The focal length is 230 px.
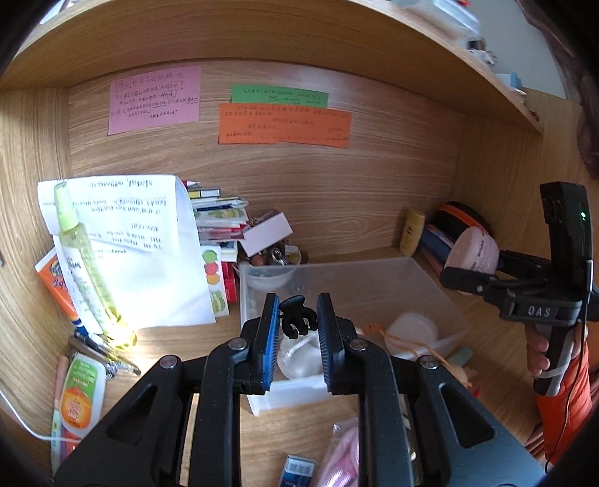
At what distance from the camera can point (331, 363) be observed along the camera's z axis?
0.073 metres

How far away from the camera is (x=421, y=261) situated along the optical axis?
18.25 inches

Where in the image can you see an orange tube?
(56, 285)

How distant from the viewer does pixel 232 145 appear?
30.7 centimetres

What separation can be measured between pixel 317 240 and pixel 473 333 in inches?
13.24

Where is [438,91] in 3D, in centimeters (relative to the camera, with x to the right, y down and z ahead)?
(24.1, -26.1, 28.1)

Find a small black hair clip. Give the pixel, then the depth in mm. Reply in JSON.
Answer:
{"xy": [297, 315], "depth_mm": 119}

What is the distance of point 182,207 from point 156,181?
5.0cm

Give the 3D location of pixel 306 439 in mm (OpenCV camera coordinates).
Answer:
(6, 194, 165)

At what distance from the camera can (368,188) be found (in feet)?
1.367

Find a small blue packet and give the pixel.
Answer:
(298,470)

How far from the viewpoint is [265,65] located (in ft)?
0.837

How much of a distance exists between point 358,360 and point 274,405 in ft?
0.576

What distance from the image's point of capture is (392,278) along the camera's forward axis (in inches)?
13.61

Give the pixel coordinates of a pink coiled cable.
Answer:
(344, 453)

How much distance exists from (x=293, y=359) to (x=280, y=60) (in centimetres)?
37.3

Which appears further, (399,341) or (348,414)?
(399,341)

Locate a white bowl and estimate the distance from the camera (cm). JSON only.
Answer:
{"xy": [270, 276], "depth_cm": 30.0}

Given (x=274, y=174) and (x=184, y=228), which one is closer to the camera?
(x=184, y=228)

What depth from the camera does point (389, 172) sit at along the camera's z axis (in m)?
0.413

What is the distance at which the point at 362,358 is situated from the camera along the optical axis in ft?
0.226

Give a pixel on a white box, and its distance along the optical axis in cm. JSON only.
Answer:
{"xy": [268, 232], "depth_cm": 31.4}

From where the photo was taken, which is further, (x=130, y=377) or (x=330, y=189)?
(x=330, y=189)
